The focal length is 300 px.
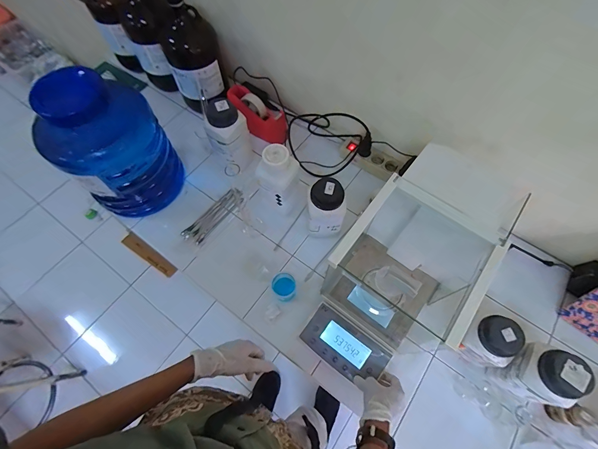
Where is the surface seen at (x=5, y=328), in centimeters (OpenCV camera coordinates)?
(-139.3, 49.2, 142.0)

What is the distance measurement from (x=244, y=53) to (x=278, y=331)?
833 millimetres

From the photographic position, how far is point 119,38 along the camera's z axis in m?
0.944

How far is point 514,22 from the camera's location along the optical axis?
61.7 centimetres

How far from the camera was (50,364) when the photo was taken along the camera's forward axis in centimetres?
142.8

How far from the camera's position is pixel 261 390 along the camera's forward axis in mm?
1303

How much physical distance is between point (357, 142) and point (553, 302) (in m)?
0.634

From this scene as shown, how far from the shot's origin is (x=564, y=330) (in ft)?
2.298

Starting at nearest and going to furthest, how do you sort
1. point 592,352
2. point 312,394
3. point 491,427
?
point 491,427
point 592,352
point 312,394

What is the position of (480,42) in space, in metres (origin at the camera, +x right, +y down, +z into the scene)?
(0.407, -0.408, 0.672)

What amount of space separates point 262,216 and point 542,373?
2.176 feet

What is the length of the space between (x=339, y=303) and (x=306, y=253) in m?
0.162

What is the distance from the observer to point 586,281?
0.703m

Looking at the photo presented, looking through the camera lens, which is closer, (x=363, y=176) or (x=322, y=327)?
(x=322, y=327)

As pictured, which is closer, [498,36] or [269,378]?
[498,36]

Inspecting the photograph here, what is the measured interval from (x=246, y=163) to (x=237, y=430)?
675 mm

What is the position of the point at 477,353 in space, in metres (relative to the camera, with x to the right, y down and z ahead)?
(0.356, 0.258, 0.598)

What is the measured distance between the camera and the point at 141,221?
0.836m

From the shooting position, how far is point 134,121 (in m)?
0.639

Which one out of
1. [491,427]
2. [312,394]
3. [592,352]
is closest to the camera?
[491,427]

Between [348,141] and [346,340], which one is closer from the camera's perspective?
[346,340]

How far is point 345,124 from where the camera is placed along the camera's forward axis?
3.848 feet

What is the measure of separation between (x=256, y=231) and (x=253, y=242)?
36 millimetres
